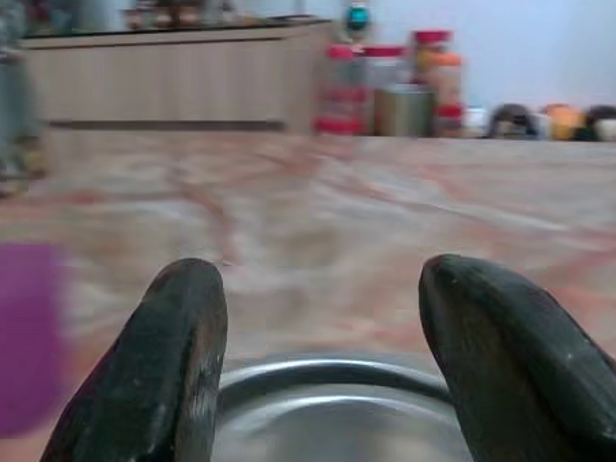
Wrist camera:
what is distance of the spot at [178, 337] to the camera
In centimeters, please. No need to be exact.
7 cm.
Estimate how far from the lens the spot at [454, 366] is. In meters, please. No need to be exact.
0.09 m.
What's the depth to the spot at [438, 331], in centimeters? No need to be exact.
10 cm.
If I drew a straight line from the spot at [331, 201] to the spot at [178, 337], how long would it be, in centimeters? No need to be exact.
52 cm.
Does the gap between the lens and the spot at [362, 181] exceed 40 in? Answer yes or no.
No.
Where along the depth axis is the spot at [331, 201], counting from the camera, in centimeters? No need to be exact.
58 cm.
